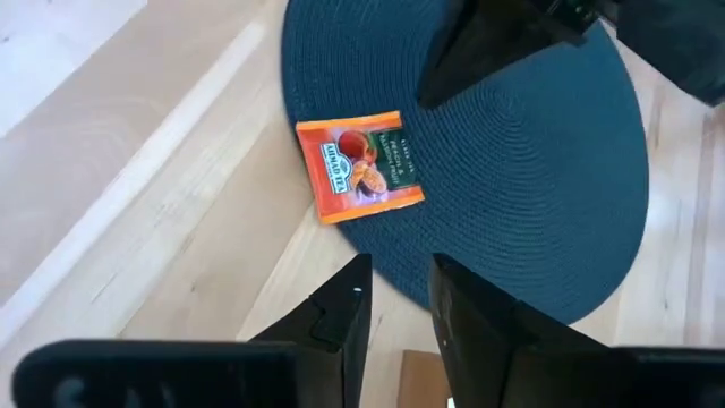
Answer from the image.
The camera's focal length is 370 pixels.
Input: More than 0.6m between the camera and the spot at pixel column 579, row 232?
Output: No
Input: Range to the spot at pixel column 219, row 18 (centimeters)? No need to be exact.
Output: Approximately 23cm
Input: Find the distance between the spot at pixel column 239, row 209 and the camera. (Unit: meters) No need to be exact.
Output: Approximately 0.21m
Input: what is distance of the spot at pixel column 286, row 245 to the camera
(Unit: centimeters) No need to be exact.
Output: Approximately 22cm
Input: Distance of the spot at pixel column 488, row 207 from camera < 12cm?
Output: No
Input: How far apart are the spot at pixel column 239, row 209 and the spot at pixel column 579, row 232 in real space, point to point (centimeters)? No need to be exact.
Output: Approximately 29cm
